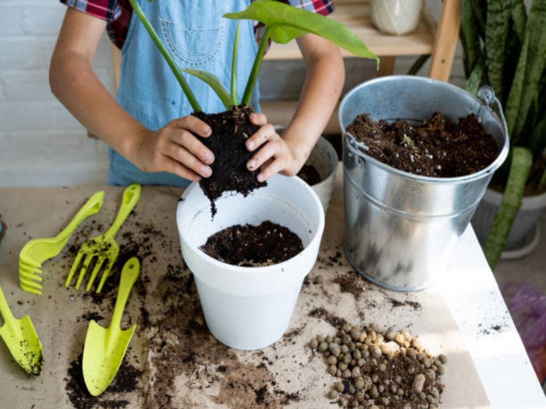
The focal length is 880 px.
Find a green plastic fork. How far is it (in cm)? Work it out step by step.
Position in the image: (103, 244)
Endpoints: (76, 289), (139, 184)
Size in the image = sqrt((139 - 76)^2 + (289 - 184)^2) = 122 px
Physical size: about 17.9 cm
Distance from the camera = focal length * physical size / size in the image = 880 * 17.9 / 122 = 129.1 cm
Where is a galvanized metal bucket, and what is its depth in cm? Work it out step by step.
Position in the image: (406, 202)
Endpoints: (391, 288), (429, 79)
Size in the image = sqrt((429 - 391)^2 + (288 - 79)^2) = 212 px
Physical size: about 30.5 cm
Distance from the camera = focal length * physical size / size in the image = 880 * 30.5 / 212 = 126.6 cm
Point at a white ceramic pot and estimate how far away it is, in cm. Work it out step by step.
Position in the image: (250, 287)
Endpoints: (234, 346), (271, 177)
Size in the image = sqrt((271 - 234)^2 + (346 - 177)^2) = 173 px
Physical size: about 22.7 cm
Distance from the camera = focal length * physical size / size in the image = 880 * 22.7 / 173 = 115.5 cm
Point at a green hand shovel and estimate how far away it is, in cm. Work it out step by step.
Position in the image: (109, 337)
Endpoints: (92, 394), (134, 256)
Size in the image = sqrt((134 - 92)^2 + (394 - 256)^2) = 144 px
Physical size: about 19.2 cm
Distance from the camera = focal length * physical size / size in the image = 880 * 19.2 / 144 = 117.3 cm
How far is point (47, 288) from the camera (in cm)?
124.2
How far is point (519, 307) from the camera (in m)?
1.598
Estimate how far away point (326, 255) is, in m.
1.332
